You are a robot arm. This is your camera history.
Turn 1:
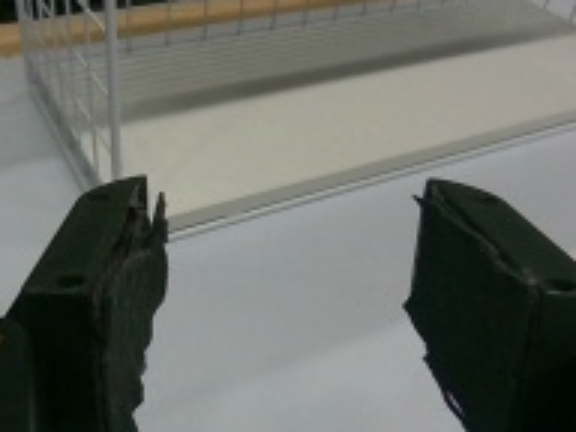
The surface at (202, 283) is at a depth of 27 cm.
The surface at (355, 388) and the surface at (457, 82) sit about 24 cm from each other.
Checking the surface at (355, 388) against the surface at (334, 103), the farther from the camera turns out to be the surface at (334, 103).
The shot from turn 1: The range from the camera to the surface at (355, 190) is 33 cm.
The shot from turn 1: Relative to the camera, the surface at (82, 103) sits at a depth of 34 cm.
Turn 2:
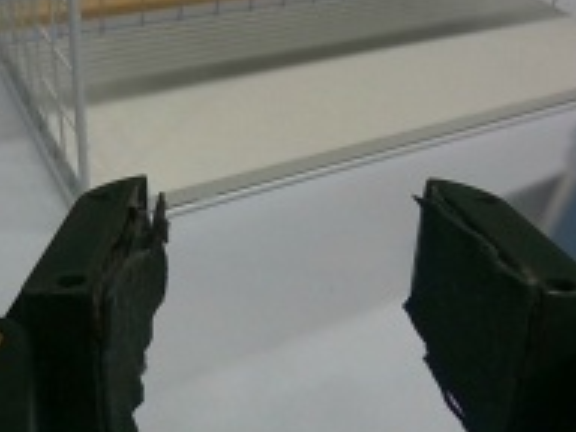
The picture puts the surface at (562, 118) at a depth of 40 cm.
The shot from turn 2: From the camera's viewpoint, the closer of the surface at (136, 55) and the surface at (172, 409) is the surface at (172, 409).
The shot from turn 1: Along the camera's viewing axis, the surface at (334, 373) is 25 cm out.
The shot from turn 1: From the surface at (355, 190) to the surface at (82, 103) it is 15 cm.
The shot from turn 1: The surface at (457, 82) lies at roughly 41 cm from the camera.
